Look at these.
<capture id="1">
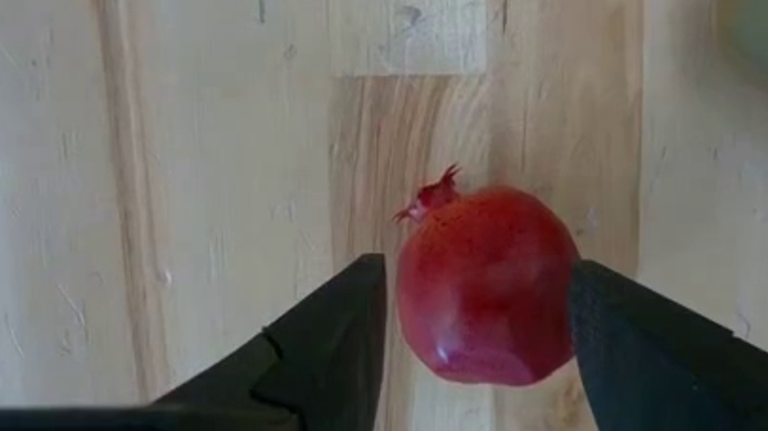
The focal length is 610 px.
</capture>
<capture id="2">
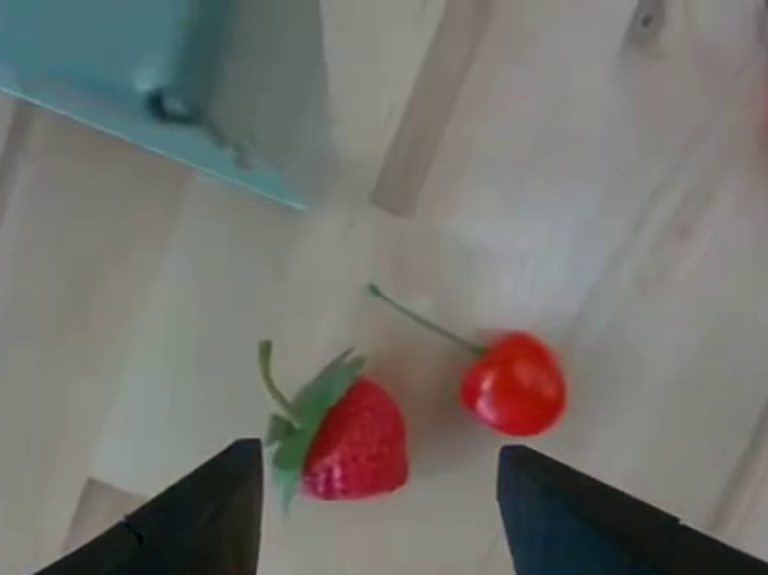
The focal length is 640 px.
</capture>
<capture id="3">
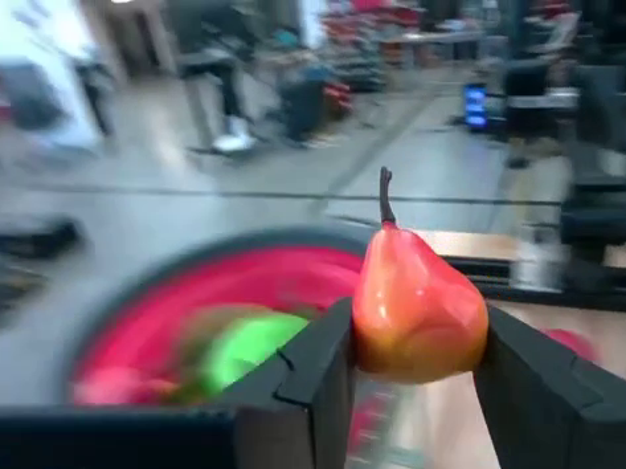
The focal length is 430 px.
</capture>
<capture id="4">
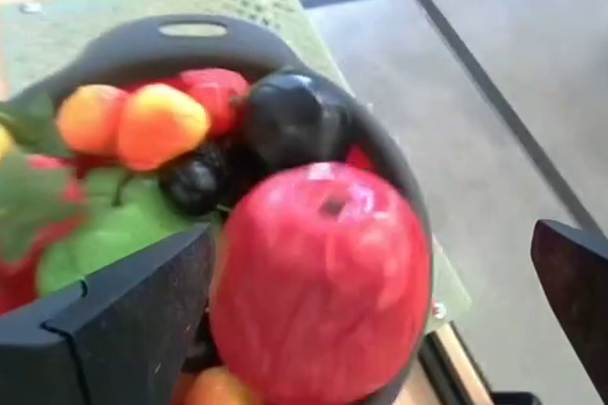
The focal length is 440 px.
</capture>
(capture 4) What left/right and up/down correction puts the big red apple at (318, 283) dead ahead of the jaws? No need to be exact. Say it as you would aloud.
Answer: left eighteen millimetres, down twenty-four millimetres
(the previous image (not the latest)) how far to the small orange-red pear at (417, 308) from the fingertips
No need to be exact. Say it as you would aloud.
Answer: twenty-five millimetres
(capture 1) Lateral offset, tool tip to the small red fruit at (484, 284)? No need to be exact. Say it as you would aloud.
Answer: right three millimetres
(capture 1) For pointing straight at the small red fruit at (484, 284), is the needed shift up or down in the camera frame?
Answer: down
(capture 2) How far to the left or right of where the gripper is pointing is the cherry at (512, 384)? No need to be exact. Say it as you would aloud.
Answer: right thirty-four millimetres
